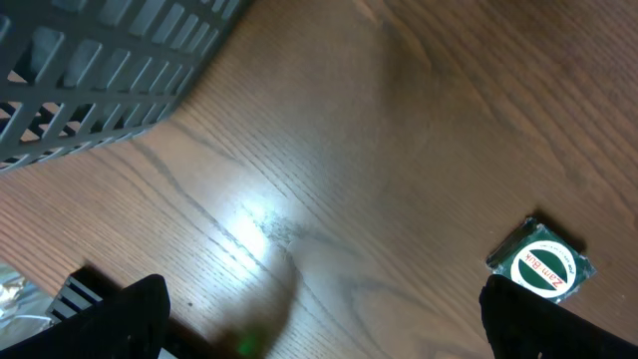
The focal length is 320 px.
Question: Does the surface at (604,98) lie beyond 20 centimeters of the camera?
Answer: yes

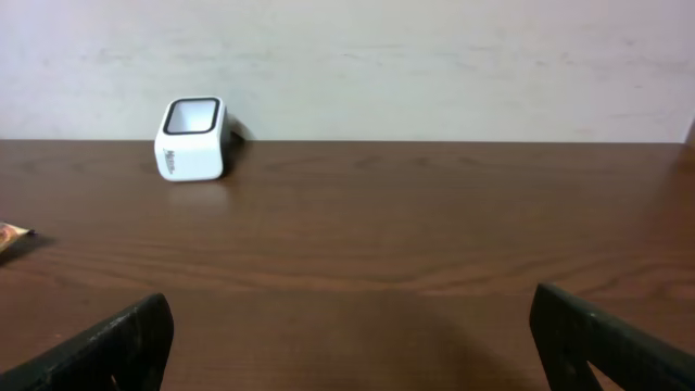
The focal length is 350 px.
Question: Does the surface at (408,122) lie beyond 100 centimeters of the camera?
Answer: no

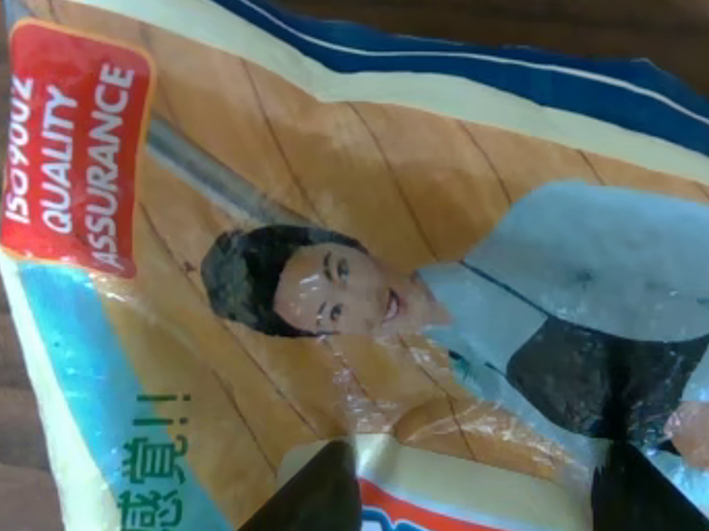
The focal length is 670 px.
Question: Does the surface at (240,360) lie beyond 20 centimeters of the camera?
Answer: no

